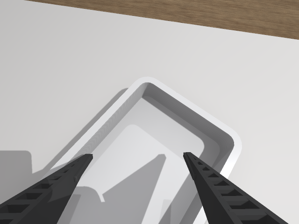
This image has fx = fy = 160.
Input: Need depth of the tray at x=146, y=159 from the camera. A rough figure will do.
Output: The tray at x=146, y=159 sits about 16 centimetres away.
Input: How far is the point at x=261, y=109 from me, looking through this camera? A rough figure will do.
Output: 20 centimetres or so.
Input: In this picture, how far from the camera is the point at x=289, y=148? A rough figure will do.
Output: I'd estimate 18 centimetres.
